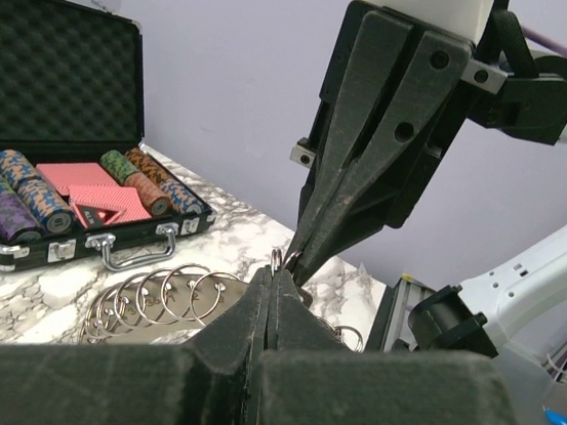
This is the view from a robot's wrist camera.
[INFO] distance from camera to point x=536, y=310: 40.3 centimetres
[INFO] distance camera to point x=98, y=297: 43.6 centimetres
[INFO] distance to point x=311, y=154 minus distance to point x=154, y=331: -17.9 centimetres
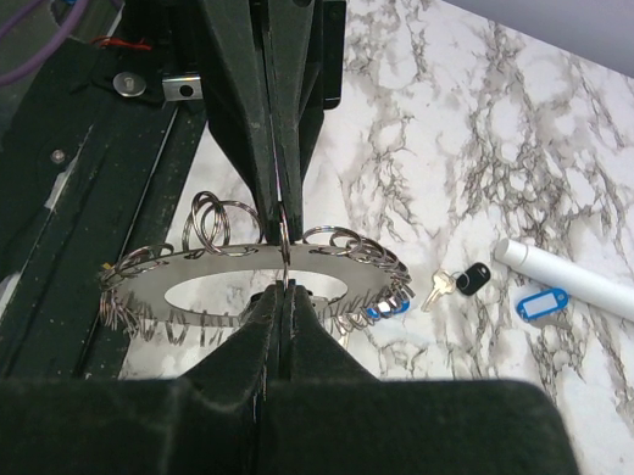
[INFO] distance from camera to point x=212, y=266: 17.6 centimetres
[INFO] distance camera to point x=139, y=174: 42.4 centimetres
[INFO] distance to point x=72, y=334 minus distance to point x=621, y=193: -27.2 centimetres
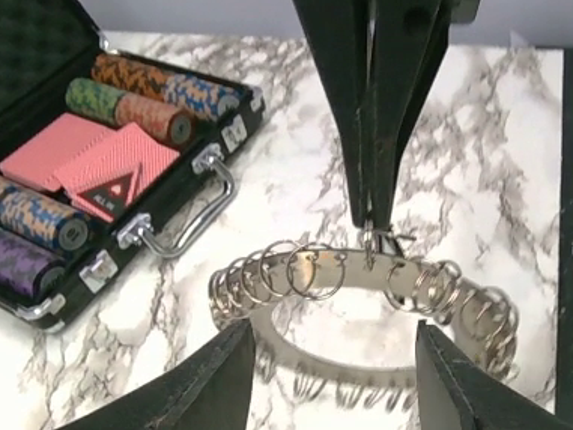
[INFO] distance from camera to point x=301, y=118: 61.7 centimetres
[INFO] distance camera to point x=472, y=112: 57.8 centimetres
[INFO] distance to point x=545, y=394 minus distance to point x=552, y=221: -9.9 centimetres
